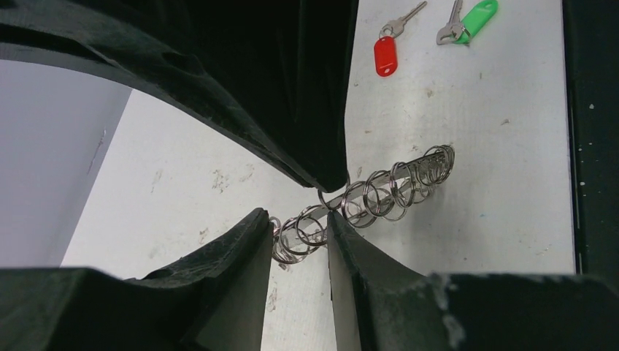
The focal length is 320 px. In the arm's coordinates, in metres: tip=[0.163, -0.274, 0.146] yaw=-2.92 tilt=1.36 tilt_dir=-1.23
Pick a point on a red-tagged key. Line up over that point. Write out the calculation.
Red-tagged key: at (385, 55)
Spot straight below the gripper: (388, 263)
Gap right in the picture ≈ 0.022 m
Gap up in the picture ≈ 0.206 m
Picture right, in the arm's axes = (cos(yaw), sin(yaw)) = (cos(-2.92), sin(-2.92)) = (-0.976, -0.220)
Picture up, in the arm's axes = (-sin(yaw), cos(yaw)) = (0.220, -0.976)
Move = gap right · picture right + gap up · picture up = 0.022 · (-0.976, -0.220) + 0.206 · (0.220, -0.976) = (0.024, -0.206) m
Target = tip + move = (0.163, -0.274) + (0.024, -0.206) = (0.187, -0.480) m
Length of the move = √(0.024² + (-0.206)²) = 0.207 m
Already lined up (within 0.02 m)? 0.207 ≥ 0.02, so no
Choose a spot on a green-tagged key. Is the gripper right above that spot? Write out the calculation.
Green-tagged key: at (474, 18)
Spot straight below the gripper: (388, 263)
Gap right in the picture ≈ 0.107 m
Gap up in the picture ≈ 0.206 m
Picture right, in the arm's axes = (cos(yaw), sin(yaw)) = (cos(-2.92), sin(-2.92)) = (-0.976, -0.220)
Picture up, in the arm's axes = (-sin(yaw), cos(yaw)) = (0.220, -0.976)
Move = gap right · picture right + gap up · picture up = 0.107 · (-0.976, -0.220) + 0.206 · (0.220, -0.976) = (-0.059, -0.225) m
Target = tip + move = (0.163, -0.274) + (-0.059, -0.225) = (0.104, -0.499) m
Length of the move = √((-0.059)² + (-0.225)²) = 0.233 m
Lined up (within 0.02 m)? 0.233 ≥ 0.02, so no
